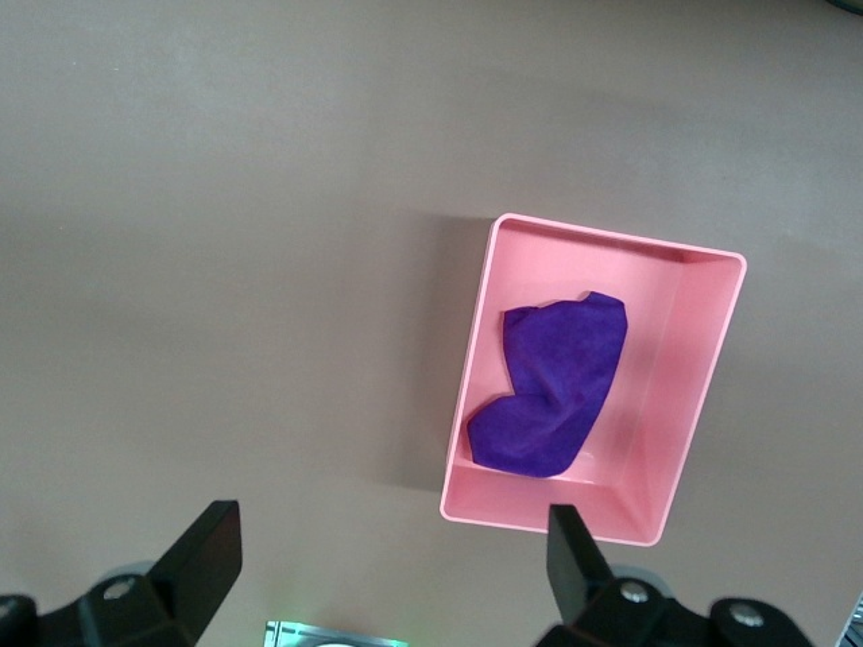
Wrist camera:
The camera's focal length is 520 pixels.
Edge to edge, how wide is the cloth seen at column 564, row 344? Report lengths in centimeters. 11.5 cm
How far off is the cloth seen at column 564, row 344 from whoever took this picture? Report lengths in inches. 22.5 in
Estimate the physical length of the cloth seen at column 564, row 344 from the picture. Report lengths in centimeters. 21.6 cm
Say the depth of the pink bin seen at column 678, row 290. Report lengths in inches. 22.8 in
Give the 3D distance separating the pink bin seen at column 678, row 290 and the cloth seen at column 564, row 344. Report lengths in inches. 5.6 in
